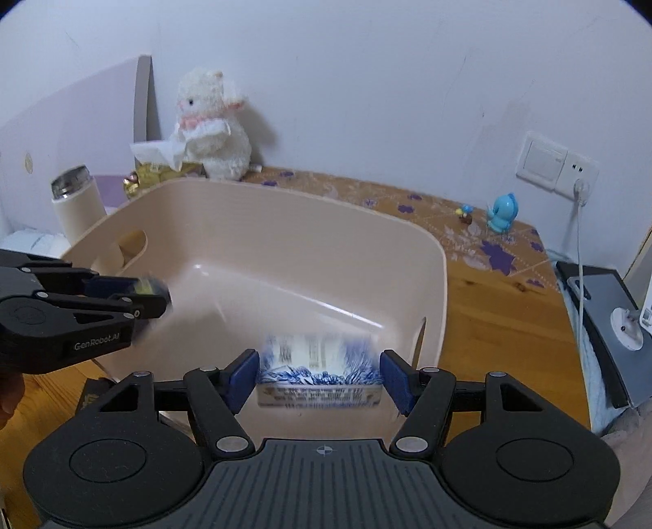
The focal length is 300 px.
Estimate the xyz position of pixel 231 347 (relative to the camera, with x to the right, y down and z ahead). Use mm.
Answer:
(-87, 59, 276)

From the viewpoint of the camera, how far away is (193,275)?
0.346 m

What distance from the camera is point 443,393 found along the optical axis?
78mm

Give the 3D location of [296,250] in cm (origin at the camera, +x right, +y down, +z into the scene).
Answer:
(-2.7, -3.5, 29.9)

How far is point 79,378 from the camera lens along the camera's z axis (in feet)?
0.759

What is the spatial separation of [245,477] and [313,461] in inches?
0.54

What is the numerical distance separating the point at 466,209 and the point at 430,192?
96 mm

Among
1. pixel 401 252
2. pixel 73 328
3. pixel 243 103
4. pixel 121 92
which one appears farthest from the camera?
pixel 121 92

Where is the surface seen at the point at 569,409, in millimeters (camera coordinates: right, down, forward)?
(259, 131, 223)

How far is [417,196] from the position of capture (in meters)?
0.520

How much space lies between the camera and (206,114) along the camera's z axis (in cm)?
43.7

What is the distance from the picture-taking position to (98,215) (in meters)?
0.287

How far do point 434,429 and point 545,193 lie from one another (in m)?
0.576

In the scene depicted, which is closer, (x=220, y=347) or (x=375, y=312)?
(x=220, y=347)

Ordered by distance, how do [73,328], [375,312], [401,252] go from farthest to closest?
1. [375,312]
2. [401,252]
3. [73,328]

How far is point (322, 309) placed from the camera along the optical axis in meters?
0.312

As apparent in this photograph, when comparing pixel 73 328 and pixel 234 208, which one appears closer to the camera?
pixel 73 328

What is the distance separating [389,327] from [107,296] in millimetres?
247

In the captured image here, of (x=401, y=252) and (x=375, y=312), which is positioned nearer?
(x=401, y=252)

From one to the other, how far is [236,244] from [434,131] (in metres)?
0.379

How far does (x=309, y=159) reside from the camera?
0.557 m

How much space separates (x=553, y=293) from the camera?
349mm

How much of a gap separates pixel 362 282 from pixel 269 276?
10.6cm
